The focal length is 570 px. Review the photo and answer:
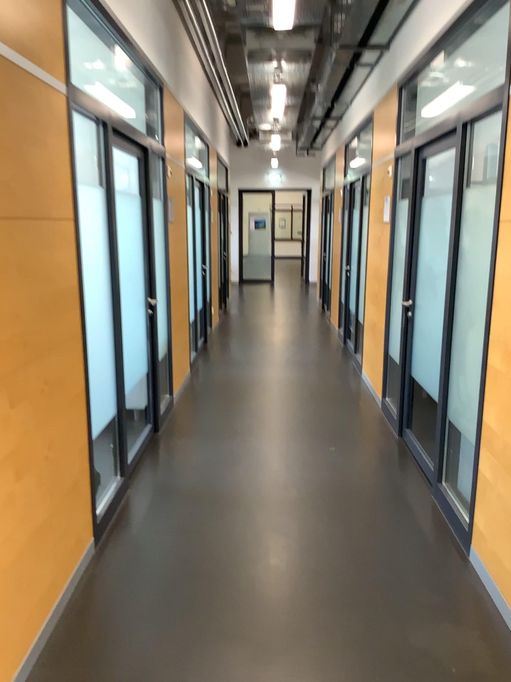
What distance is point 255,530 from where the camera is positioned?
292 centimetres

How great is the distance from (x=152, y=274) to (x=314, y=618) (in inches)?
105

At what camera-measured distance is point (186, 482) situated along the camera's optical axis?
3455 mm

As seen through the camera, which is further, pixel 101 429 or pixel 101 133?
pixel 101 429

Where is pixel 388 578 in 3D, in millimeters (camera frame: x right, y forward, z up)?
(598, 2520, -1090)

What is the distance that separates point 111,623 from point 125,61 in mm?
3003

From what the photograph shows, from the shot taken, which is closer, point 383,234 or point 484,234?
point 484,234

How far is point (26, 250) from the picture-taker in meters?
1.94

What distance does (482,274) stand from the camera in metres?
2.78

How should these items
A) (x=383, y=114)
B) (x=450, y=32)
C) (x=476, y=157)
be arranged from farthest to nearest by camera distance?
(x=383, y=114) > (x=450, y=32) > (x=476, y=157)

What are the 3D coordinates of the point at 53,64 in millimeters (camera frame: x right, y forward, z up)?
(-779, 2189, 1043)

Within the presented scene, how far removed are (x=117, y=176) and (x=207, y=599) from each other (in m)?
2.33

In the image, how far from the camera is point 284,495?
3.29m

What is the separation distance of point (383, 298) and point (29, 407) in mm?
3481

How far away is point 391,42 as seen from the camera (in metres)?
4.47

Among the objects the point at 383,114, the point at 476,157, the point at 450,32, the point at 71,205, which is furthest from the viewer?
the point at 383,114

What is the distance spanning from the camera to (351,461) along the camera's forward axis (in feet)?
12.3

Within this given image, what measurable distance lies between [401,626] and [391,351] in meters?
2.65

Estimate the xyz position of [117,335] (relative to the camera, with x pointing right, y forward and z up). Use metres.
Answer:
(-0.87, 3.58, -0.01)

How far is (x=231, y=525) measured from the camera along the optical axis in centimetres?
297

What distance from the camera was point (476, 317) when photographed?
9.26ft

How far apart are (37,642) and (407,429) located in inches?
118
